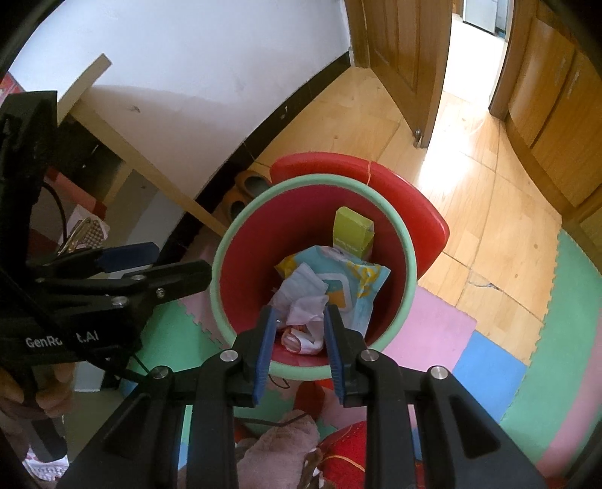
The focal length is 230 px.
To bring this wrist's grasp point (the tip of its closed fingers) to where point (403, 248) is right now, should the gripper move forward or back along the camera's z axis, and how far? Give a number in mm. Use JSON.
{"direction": "forward", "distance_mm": 117}

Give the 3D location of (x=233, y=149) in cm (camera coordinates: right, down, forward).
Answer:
(-28.1, -42.5, 85.5)

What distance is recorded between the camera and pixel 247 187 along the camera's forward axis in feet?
2.86

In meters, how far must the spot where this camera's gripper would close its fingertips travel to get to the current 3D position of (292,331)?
0.22

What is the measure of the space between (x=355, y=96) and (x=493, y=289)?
3.614 feet

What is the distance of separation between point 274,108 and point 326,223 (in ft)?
2.75

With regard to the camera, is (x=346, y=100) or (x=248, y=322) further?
(x=346, y=100)

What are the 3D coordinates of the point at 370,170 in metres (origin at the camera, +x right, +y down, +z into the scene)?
(0.089, -0.105, 0.275)

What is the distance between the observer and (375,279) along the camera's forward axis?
0.28 meters

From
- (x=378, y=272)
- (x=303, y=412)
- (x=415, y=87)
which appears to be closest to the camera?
(x=378, y=272)

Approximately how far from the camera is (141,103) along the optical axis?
0.45m

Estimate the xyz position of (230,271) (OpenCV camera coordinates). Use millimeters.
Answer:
(-96, 26, 301)

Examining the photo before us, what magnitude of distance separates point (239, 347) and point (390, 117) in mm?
1152

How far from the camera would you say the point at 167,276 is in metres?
0.10

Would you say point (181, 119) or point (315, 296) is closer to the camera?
point (315, 296)

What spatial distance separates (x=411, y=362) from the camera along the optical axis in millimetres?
578

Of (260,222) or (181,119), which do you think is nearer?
(260,222)

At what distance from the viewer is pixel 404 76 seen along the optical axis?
69.6 cm

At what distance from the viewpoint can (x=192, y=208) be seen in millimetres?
418

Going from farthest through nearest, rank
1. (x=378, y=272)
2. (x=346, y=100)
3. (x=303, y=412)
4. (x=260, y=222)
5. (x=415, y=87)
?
(x=346, y=100)
(x=415, y=87)
(x=303, y=412)
(x=260, y=222)
(x=378, y=272)

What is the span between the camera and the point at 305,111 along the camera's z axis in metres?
1.03

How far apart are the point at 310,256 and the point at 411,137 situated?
0.85 meters

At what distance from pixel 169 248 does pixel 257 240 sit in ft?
2.20

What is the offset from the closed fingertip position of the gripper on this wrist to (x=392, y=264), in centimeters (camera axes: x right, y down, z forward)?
(11.5, -2.2, 14.8)

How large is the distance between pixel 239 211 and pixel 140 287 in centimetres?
81.0

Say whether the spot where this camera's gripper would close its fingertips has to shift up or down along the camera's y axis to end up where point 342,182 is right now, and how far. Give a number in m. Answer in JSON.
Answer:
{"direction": "up", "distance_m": 0.125}

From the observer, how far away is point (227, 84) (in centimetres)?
65.4
